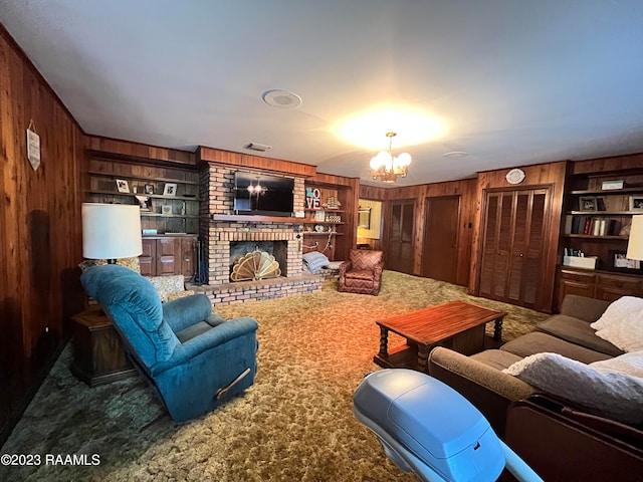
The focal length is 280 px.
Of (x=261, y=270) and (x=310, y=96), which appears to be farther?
(x=261, y=270)

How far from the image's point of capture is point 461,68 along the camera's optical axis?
71.6 inches

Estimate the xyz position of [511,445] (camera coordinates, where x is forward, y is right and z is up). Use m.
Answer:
(1.17, 0.80, -0.86)

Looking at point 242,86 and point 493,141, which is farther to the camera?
point 493,141

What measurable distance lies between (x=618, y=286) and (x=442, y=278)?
2.94 m

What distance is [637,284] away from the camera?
352 cm

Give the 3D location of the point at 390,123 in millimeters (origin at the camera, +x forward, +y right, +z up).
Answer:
(2779, 687, 1179)

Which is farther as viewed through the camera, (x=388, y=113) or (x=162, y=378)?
(x=388, y=113)

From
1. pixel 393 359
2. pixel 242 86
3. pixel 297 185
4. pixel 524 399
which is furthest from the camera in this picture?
pixel 297 185

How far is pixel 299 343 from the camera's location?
289 cm

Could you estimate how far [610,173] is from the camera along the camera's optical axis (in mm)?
3957

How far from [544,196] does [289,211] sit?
3997 mm

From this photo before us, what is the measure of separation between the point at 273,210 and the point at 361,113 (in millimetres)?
2473

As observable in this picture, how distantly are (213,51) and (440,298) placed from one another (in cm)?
473

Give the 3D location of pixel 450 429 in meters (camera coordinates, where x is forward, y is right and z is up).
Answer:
(0.56, 0.26, -0.38)

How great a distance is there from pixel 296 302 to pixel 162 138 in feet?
9.60

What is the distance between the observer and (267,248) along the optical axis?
16.9ft

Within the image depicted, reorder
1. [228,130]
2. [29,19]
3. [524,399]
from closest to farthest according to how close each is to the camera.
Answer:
[524,399], [29,19], [228,130]

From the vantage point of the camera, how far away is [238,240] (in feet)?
14.9

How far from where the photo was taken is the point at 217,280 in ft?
14.1

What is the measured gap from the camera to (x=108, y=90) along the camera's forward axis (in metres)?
2.31

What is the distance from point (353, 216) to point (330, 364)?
13.7 ft

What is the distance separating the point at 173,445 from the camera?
5.23 ft
